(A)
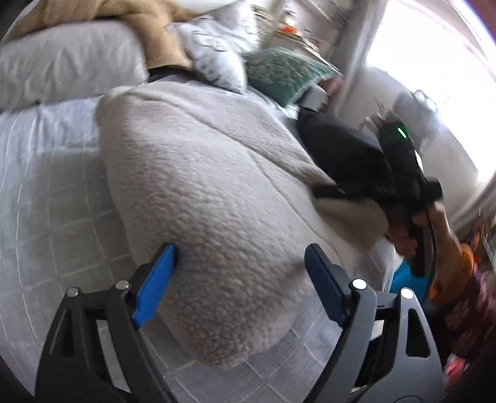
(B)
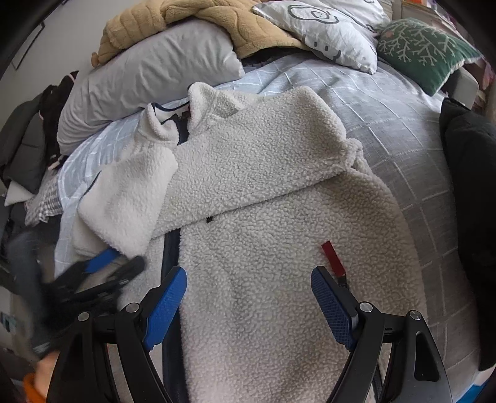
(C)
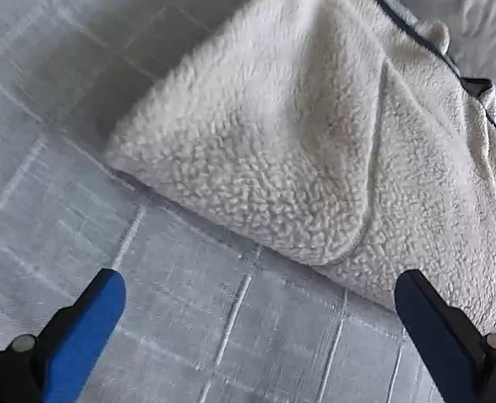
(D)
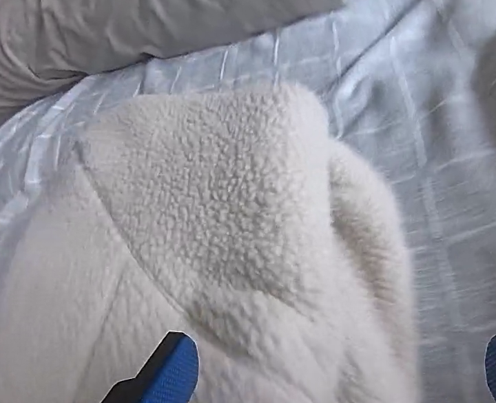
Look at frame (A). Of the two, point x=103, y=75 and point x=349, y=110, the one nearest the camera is point x=103, y=75.
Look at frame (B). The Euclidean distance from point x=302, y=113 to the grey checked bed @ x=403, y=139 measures 161 millimeters.
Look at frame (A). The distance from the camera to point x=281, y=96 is 671 millimeters.
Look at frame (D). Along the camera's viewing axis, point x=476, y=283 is 222 millimeters out.
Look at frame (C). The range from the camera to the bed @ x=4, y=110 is 144 millimeters.
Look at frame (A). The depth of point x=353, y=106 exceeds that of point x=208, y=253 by 1398 millimeters.
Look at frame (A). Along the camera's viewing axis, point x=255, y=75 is 709 millimeters out.
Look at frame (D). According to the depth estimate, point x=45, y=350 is 212 millimeters from the camera.
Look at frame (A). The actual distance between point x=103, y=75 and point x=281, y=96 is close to 628 millimeters.
